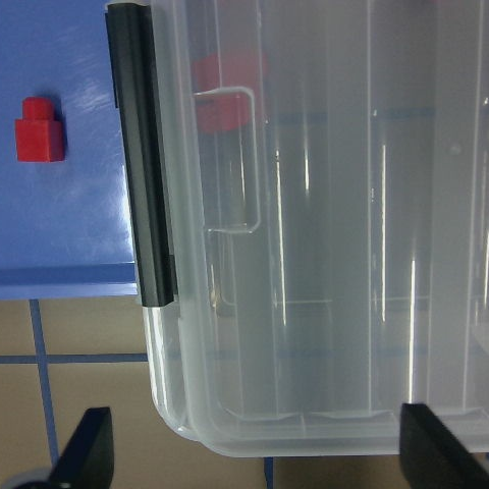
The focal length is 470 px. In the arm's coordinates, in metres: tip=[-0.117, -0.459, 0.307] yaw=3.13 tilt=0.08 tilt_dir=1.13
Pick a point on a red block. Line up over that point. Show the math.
Red block: pixel (38, 132)
Where the gripper would land: (242, 244)
Error right in the image: about -0.182 m
Error up in the image: about 0.110 m
Image right, in the arm's axes = (cos(yaw), sin(yaw)) = (cos(3.13), sin(3.13)) = (-1.000, 0.012)
Image up, in the arm's axes = (-sin(yaw), cos(yaw)) = (-0.012, -1.000)
Move = error right * image right + error up * image up = -0.182 * (-1.000, 0.012) + 0.110 * (-0.012, -1.000) = (0.181, -0.112) m
Goal = tip + move = (-0.117, -0.459) + (0.181, -0.112) = (0.064, -0.571) m
Length of the move = sqrt(0.181^2 + (-0.112)^2) = 0.213 m
Already lined up (within 0.02 m)? 0.213 >= 0.02, so no
